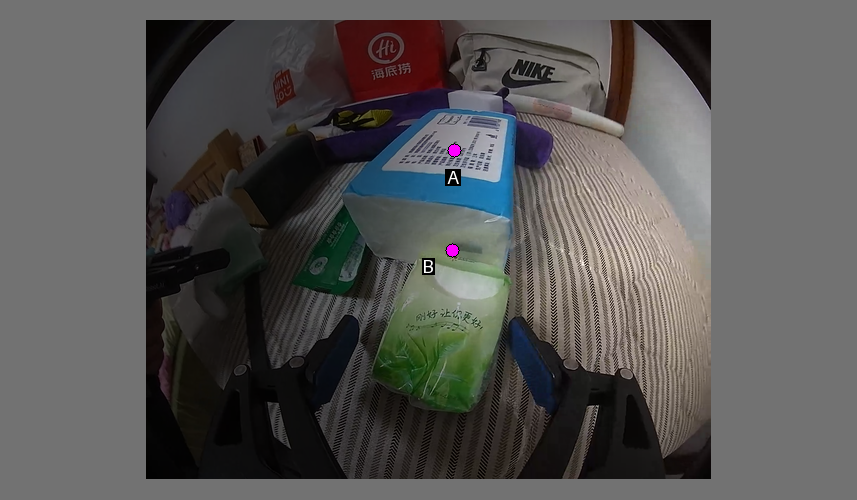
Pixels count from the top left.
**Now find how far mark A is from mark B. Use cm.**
6.0cm

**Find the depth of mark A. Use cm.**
11.7cm

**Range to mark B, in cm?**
11.5cm

